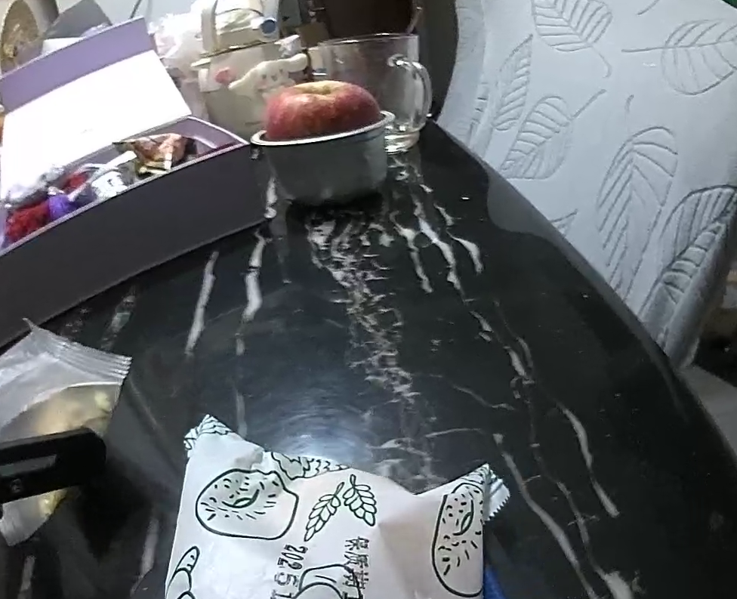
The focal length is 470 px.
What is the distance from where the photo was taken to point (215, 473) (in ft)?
0.300

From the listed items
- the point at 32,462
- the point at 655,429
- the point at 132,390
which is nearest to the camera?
the point at 32,462

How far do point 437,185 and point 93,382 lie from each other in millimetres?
274

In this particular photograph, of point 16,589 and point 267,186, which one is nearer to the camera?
point 16,589

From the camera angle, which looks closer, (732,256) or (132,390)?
(132,390)

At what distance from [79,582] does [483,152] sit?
1.892ft

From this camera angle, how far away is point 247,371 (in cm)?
19.2

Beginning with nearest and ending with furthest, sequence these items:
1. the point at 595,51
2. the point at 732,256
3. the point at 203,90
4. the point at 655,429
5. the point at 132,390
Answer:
the point at 655,429 → the point at 132,390 → the point at 732,256 → the point at 595,51 → the point at 203,90

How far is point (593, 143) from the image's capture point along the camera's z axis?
15.29 inches

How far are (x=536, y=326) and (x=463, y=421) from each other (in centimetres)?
6.5

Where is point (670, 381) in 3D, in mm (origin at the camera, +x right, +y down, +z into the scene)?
(128, 27, 164)

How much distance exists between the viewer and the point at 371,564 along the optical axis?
7.6 cm

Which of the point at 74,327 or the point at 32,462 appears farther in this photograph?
the point at 74,327

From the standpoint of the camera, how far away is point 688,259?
0.288 meters

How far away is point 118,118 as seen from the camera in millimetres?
441

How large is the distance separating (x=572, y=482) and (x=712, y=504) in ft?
0.183

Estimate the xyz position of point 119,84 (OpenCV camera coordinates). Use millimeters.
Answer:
(-299, -288, 484)

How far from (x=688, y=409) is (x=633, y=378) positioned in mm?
27

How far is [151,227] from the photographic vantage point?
0.275m

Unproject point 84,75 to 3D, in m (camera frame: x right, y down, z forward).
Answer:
(-0.374, -0.335, 0.503)

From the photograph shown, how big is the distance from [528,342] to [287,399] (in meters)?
0.103

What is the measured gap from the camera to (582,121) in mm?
402

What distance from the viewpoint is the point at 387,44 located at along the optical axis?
34.9 cm
